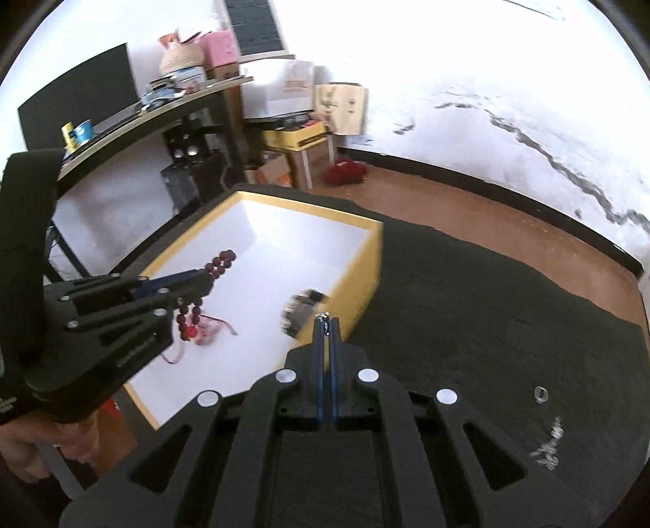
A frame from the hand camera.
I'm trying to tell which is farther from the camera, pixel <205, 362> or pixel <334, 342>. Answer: Pixel <205, 362> lies farther out.
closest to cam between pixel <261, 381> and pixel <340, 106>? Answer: That would be pixel <261, 381>.
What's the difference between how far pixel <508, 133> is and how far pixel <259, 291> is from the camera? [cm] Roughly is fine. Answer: Roughly 56 centimeters farther from the camera.
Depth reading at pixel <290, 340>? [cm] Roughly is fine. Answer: It's about 31 centimeters away.
